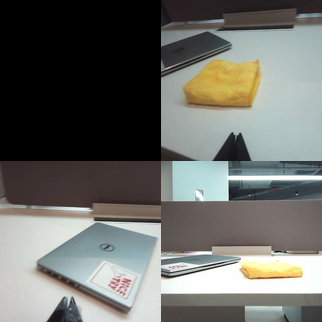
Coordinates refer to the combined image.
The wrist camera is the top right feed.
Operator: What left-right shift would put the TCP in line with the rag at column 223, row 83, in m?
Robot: Left: 0.057 m
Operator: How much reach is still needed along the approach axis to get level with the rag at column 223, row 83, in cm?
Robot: About 22.7 cm
